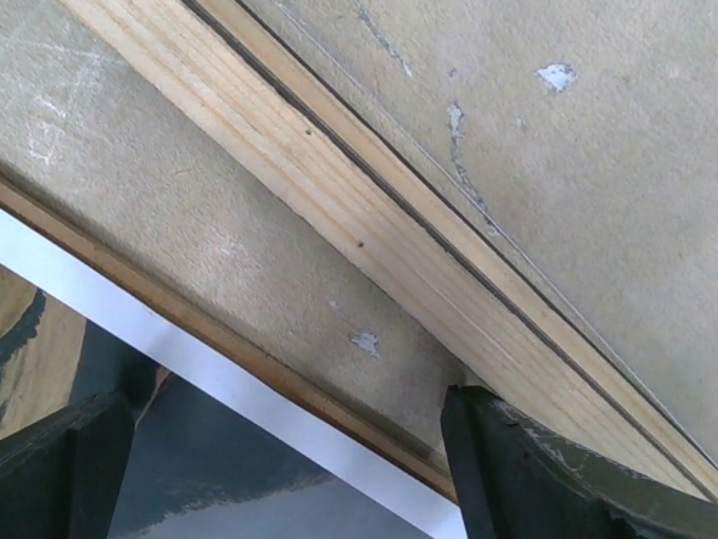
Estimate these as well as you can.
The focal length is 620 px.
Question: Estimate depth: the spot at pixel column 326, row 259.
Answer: 5.6 inches

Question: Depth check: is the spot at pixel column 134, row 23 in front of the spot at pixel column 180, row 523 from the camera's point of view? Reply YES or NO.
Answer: YES

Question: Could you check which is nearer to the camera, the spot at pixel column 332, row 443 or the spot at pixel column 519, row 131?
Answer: the spot at pixel column 519, row 131

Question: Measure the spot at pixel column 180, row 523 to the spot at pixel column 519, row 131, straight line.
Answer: 5.3 inches

